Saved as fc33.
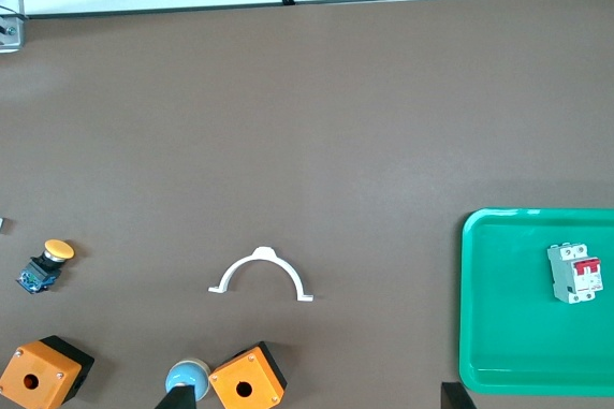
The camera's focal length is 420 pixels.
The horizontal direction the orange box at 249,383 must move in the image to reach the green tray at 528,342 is right.
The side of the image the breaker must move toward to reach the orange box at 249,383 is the left.
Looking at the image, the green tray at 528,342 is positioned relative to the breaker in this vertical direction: down.
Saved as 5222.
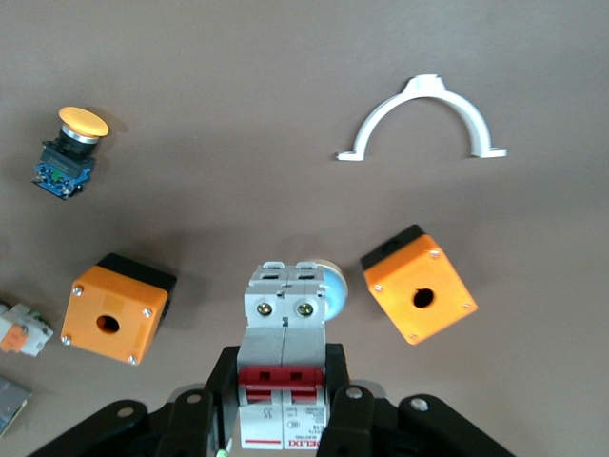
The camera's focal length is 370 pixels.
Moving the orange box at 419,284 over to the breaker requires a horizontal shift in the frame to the left.
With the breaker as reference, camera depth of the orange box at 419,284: farther.
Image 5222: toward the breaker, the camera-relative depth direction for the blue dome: closer
